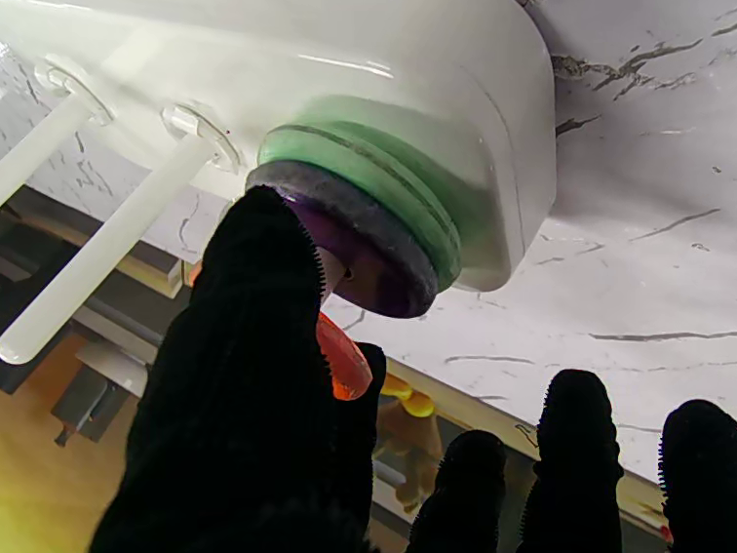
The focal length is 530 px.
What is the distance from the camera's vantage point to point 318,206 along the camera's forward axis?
4.59 inches

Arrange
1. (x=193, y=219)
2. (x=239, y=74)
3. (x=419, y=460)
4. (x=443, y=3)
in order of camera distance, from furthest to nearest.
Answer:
(x=419, y=460) → (x=193, y=219) → (x=239, y=74) → (x=443, y=3)

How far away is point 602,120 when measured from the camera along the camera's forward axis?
12.6 centimetres

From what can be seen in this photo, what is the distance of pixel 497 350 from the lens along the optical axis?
292 mm

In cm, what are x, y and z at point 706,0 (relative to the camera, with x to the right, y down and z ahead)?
(6.1, -4.9, 9.2)

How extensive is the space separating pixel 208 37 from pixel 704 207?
5.07 inches

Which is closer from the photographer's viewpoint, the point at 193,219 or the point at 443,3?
the point at 443,3

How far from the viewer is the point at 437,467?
2.069ft

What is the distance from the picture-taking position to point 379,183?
0.12 m

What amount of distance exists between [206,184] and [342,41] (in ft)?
0.42

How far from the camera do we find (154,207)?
176mm

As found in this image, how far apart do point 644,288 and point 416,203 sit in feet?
0.32

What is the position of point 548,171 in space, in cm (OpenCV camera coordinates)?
(4.7, -2.7, 13.7)

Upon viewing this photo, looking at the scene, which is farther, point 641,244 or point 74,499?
point 74,499

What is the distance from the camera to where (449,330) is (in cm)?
31.0

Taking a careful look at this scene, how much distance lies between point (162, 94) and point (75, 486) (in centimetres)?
79.1

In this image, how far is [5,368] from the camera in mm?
913

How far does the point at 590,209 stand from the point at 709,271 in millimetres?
38

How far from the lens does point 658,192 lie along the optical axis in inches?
5.24

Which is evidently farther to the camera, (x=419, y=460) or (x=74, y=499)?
(x=74, y=499)

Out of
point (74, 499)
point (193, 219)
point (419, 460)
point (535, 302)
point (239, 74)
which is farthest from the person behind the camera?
point (74, 499)

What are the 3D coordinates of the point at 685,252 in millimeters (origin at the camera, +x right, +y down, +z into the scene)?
(91, -7, 144)

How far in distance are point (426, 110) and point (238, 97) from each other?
0.205 feet
